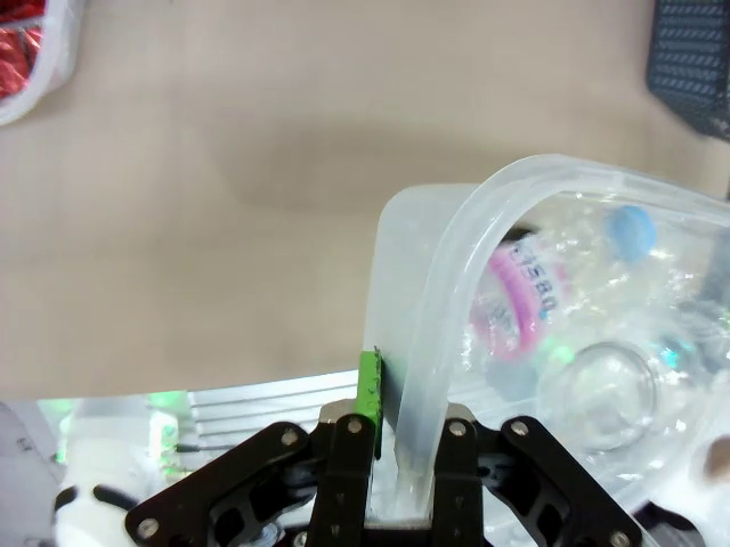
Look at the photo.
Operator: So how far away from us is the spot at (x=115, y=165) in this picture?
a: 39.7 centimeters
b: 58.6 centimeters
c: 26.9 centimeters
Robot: c
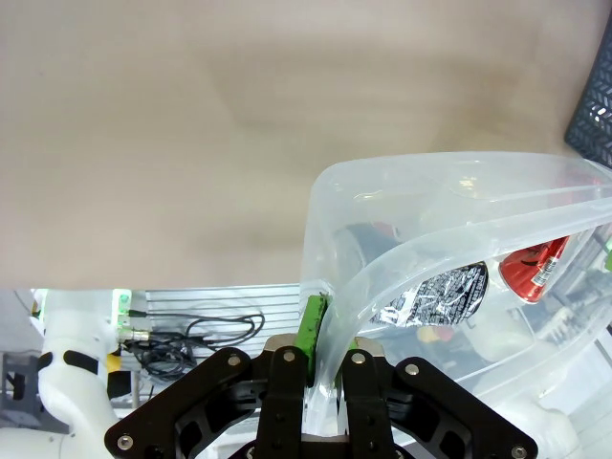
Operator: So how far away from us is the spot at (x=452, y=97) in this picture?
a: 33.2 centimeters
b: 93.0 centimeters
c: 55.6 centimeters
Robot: a
